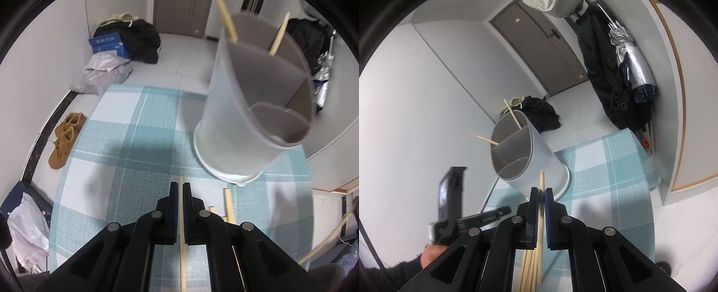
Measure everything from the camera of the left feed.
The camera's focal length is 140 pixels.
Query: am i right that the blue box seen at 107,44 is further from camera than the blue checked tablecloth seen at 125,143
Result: yes
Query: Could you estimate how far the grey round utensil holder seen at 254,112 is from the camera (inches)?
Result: 3.5 in
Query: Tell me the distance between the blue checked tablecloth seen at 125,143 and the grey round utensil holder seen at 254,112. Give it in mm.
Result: 160 mm
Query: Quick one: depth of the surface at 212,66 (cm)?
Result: 112.7 cm
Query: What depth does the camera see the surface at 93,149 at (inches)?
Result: 6.7 in
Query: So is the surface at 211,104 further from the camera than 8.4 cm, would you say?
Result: yes
